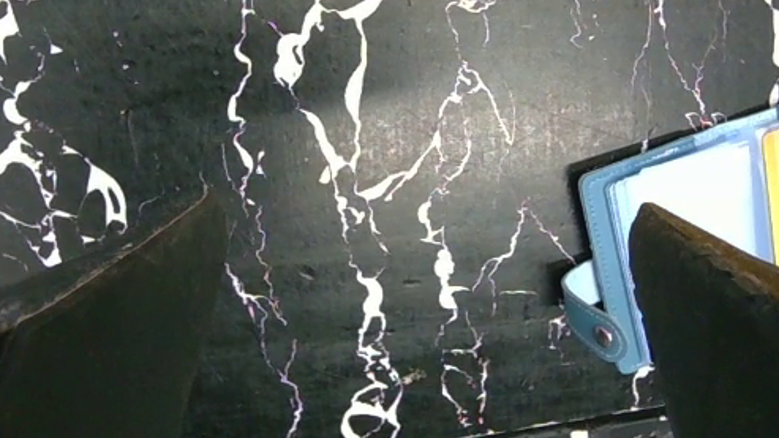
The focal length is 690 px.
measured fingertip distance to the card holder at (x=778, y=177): 22.7 cm
